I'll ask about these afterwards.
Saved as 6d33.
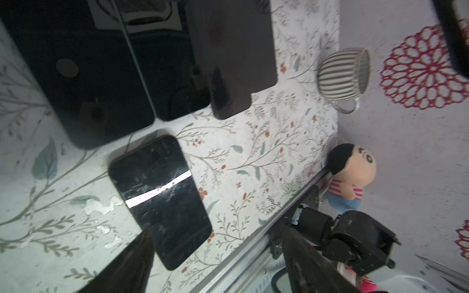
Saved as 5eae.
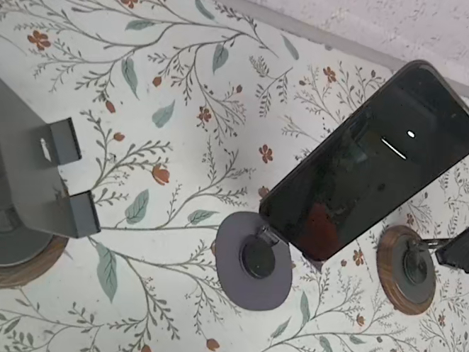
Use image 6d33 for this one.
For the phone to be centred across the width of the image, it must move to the right.
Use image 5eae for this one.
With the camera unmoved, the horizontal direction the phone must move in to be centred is left.
